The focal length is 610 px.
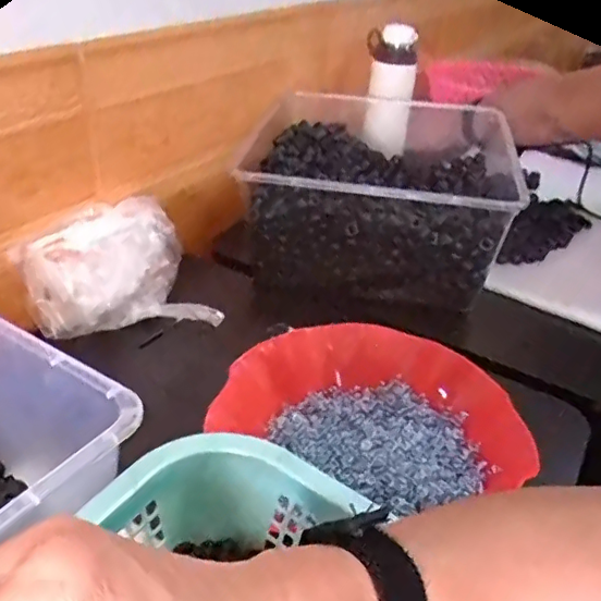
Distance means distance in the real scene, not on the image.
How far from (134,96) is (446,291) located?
38.9 cm

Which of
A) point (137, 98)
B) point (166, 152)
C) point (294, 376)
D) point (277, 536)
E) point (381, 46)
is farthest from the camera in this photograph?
point (381, 46)

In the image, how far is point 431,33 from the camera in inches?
42.85

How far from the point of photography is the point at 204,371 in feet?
1.937

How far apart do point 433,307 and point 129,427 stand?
18.32 inches

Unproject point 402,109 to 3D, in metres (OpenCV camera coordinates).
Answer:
(0.151, -0.283, 0.907)

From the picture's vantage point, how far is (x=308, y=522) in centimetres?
34.7

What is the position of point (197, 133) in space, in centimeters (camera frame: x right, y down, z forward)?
(-12.3, -20.0, 73.4)

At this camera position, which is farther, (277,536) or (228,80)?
(228,80)

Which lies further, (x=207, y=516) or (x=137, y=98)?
(x=137, y=98)

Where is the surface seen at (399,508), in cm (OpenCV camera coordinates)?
(6.7, 14.3, 41.9)

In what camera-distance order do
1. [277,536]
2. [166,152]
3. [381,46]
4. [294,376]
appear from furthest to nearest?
[381,46], [166,152], [294,376], [277,536]

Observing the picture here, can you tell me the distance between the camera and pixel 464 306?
0.703 m

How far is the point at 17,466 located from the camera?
41.8 centimetres

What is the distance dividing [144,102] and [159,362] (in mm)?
266

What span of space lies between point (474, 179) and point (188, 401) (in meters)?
0.462

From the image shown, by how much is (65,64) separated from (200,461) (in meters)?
0.385

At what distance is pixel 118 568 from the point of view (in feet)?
0.564

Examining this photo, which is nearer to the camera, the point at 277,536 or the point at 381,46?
the point at 277,536

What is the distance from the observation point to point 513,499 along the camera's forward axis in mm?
285

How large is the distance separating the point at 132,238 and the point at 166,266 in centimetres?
4.9

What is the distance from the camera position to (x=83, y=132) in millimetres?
579

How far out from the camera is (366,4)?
2.778 ft
